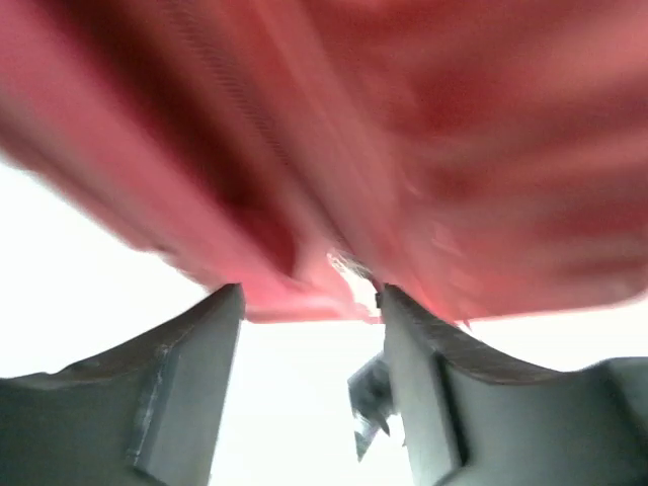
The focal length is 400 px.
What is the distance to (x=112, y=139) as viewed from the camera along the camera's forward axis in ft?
0.371

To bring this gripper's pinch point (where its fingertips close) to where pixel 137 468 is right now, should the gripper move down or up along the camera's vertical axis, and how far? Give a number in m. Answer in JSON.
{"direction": "down", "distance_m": 0.024}

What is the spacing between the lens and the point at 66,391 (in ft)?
0.162

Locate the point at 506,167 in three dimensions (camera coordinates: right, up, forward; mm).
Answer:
(49, 22, 108)

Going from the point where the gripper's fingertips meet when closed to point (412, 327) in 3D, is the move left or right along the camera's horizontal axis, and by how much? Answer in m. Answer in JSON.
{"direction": "right", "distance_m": 0.027}

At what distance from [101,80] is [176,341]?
0.069m

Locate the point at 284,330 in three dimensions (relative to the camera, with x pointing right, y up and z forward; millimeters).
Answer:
(-37, -71, 342)

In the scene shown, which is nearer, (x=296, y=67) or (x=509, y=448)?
(x=509, y=448)

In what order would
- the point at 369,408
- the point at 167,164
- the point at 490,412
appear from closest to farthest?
the point at 490,412, the point at 167,164, the point at 369,408

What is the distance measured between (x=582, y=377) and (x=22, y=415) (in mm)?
62

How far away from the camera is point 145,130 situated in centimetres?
11.0

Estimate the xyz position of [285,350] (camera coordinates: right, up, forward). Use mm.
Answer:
(-36, -88, 340)

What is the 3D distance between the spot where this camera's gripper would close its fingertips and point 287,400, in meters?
0.215

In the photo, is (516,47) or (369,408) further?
(369,408)

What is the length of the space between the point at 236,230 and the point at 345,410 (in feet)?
1.185

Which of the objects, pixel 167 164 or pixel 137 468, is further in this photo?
pixel 167 164

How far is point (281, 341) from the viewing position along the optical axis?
13.26 inches

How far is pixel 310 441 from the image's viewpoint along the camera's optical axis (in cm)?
35.7

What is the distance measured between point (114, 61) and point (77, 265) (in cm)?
11.9

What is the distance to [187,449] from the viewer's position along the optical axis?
0.090 metres

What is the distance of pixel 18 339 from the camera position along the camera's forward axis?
0.157m

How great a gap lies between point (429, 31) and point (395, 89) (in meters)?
0.015

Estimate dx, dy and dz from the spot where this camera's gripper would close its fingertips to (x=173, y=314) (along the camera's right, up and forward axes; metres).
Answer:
(-0.084, -0.022, 0.082)

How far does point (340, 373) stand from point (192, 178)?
36.0 cm

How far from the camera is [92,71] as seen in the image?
9.8 cm

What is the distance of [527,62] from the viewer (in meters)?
0.085

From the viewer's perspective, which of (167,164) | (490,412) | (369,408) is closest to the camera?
(490,412)
